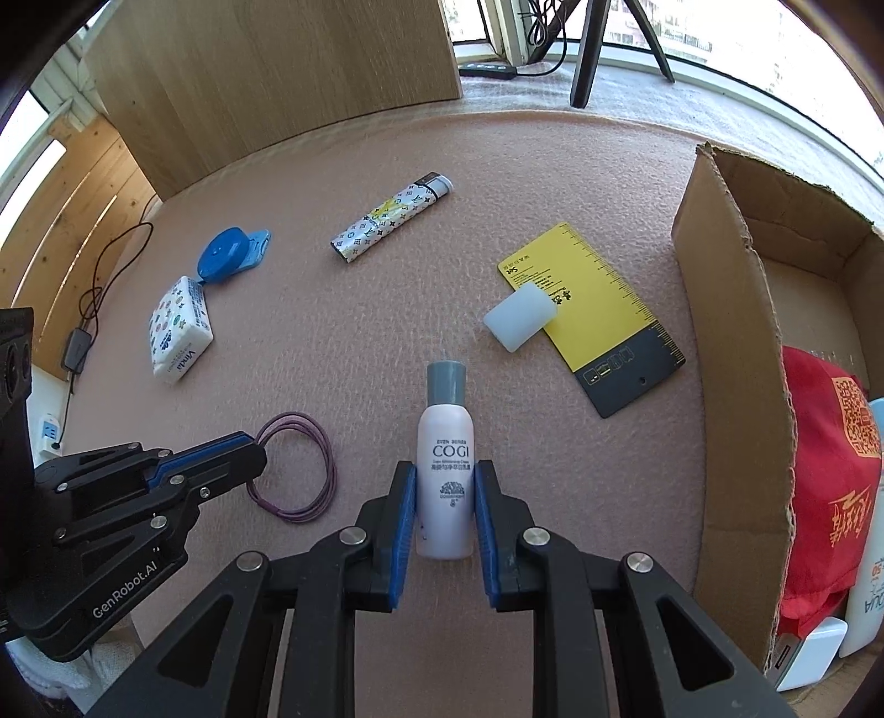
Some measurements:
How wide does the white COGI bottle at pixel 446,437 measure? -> approximately 2.1 centimetres
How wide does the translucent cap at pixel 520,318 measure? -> approximately 2.0 centimetres
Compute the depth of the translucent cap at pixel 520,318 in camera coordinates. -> approximately 14.0 centimetres
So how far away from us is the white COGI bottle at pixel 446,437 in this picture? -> approximately 11.5 centimetres
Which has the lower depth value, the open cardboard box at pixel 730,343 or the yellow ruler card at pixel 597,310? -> the open cardboard box
